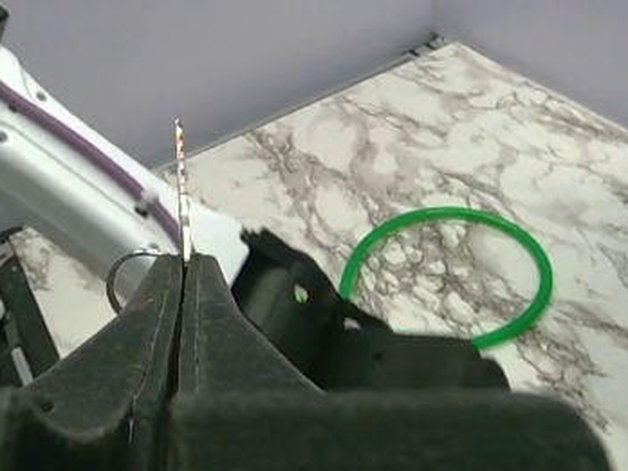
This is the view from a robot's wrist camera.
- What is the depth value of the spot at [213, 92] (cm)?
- 95.2cm
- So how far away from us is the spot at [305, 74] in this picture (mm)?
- 1031mm
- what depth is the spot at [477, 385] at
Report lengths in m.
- 0.366m
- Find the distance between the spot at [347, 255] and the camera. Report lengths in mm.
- 788mm
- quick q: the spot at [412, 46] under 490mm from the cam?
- no
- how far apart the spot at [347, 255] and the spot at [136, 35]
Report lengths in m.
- 0.366m
